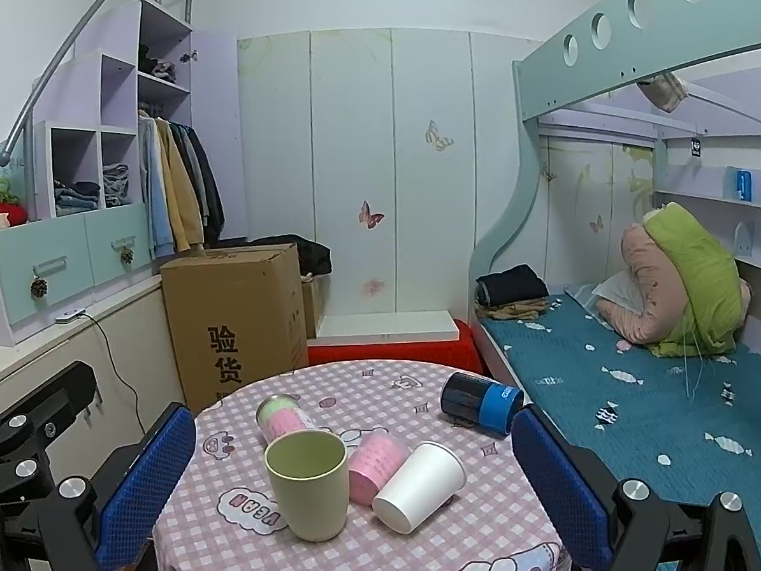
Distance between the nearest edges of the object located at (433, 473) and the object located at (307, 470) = 1.0 inches
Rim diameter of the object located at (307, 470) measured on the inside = 2.8 inches
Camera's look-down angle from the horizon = 15°
